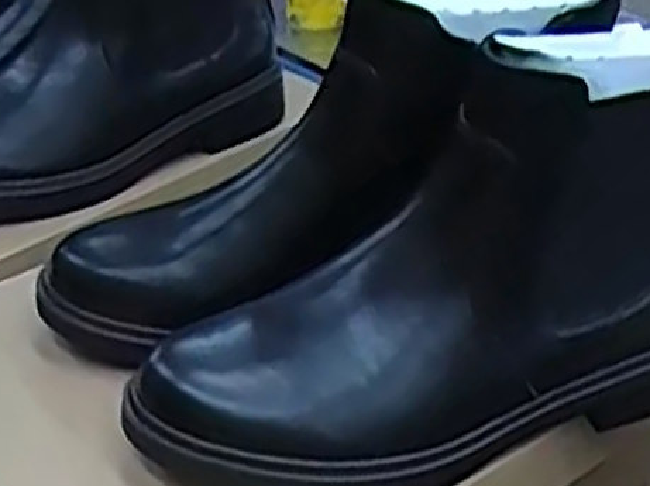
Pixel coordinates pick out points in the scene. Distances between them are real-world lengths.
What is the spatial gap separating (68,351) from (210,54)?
0.23 m

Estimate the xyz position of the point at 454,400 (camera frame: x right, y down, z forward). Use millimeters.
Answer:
(52, 64, 448)

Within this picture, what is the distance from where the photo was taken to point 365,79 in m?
0.48

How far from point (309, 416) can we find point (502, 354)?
0.08 metres

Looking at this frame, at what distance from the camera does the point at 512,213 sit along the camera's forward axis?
1.445ft

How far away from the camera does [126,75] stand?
65.2cm

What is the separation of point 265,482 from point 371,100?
0.17 metres

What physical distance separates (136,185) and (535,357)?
306 millimetres

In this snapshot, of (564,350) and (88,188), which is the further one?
(88,188)

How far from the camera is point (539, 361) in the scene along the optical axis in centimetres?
45.0

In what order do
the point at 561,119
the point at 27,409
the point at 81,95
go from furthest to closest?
the point at 81,95 → the point at 27,409 → the point at 561,119

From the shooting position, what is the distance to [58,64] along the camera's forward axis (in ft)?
2.07

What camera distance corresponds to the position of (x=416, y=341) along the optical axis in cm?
45.5

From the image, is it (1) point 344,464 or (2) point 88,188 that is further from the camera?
(2) point 88,188

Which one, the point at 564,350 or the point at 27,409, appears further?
the point at 27,409

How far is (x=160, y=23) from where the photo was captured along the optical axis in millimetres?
651

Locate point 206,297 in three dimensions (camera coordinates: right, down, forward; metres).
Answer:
(-0.054, 0.025, 0.499)

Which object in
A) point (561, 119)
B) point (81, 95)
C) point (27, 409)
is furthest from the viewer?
point (81, 95)

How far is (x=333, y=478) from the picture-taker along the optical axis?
0.44 m

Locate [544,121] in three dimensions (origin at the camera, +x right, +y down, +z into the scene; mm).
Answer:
(83, -46, 426)

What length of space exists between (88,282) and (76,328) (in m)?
0.02

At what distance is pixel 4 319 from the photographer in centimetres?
54.1

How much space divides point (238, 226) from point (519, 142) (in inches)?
5.50
